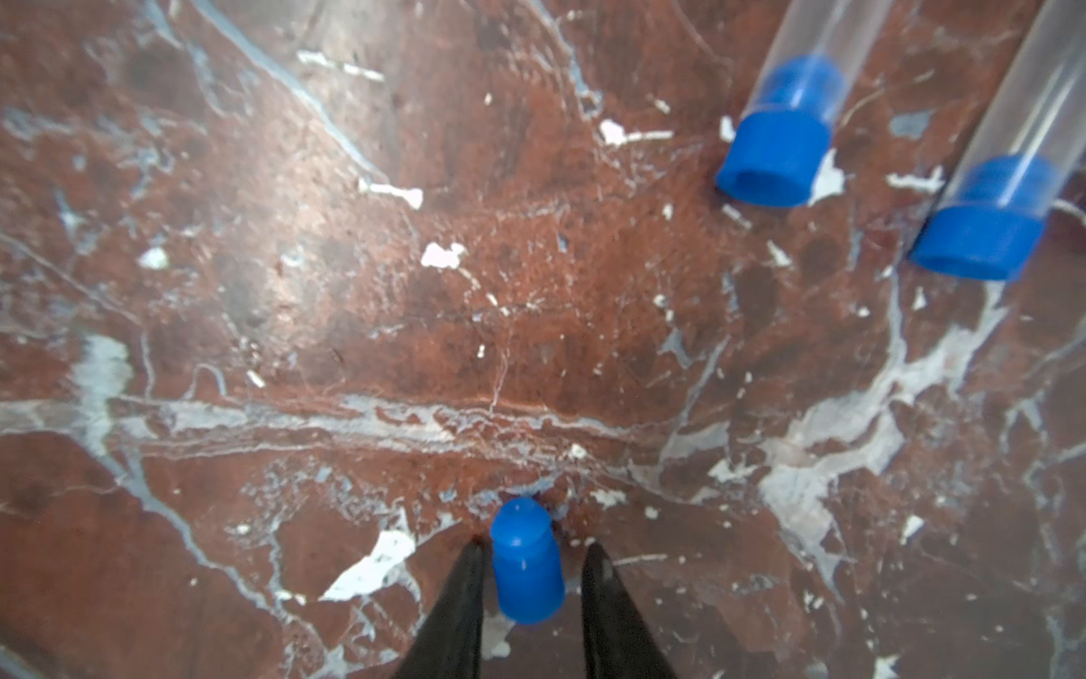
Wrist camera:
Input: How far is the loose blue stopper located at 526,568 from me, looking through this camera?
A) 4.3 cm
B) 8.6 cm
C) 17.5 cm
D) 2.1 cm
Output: B
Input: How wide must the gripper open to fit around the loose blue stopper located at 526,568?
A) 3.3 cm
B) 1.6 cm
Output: B
